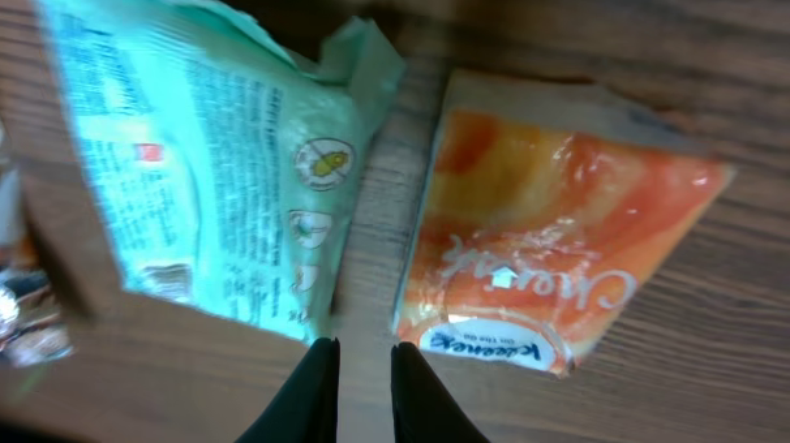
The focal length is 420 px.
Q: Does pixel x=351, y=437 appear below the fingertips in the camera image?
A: Yes.
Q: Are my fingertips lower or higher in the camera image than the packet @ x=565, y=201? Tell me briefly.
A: In the camera image, the fingertips appear lower than the packet @ x=565, y=201.
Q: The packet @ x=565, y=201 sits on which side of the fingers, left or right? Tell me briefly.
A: Right, as far as I can tell.
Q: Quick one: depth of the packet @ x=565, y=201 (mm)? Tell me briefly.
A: Somewhere near 81 mm.
